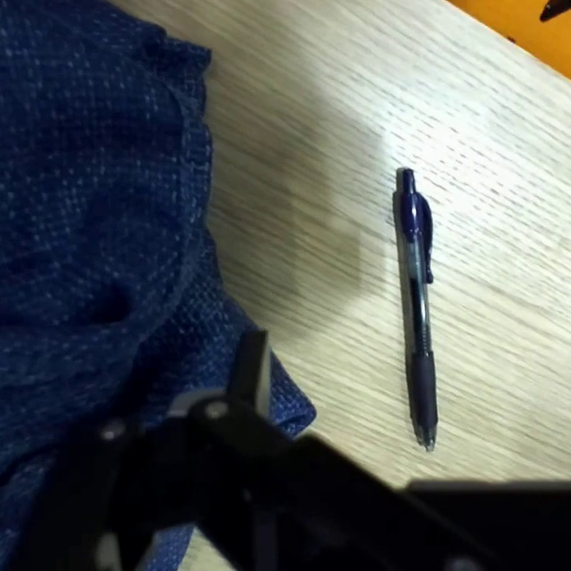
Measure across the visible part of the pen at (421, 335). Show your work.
True span ≈ 14.6 cm
Edges: (409, 169), (431, 451)
Apparent span = √((431 - 409)² + (451 - 169)²) = 283 px
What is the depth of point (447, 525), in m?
0.077
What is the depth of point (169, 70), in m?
0.239
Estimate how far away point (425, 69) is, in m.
0.262
